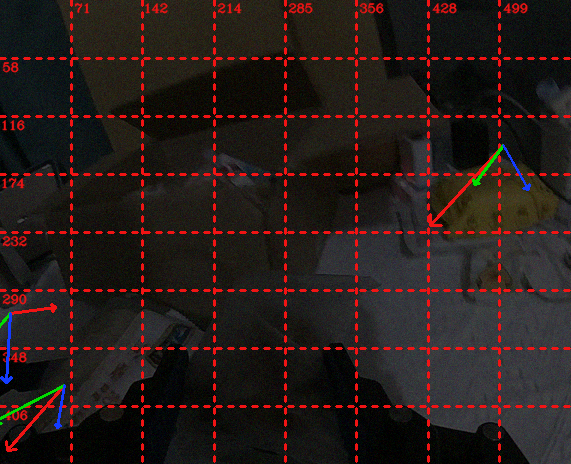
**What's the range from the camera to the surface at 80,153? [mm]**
514

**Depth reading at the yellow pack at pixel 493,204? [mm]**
254

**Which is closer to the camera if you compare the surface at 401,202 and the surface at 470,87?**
surface at 401,202

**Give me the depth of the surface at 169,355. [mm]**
98

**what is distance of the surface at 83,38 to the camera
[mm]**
360

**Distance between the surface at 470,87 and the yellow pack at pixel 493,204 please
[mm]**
452

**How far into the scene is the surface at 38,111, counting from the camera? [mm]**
443

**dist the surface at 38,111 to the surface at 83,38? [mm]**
183

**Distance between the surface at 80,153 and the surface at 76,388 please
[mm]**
520

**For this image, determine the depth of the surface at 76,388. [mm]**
135

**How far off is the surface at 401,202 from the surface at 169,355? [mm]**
345

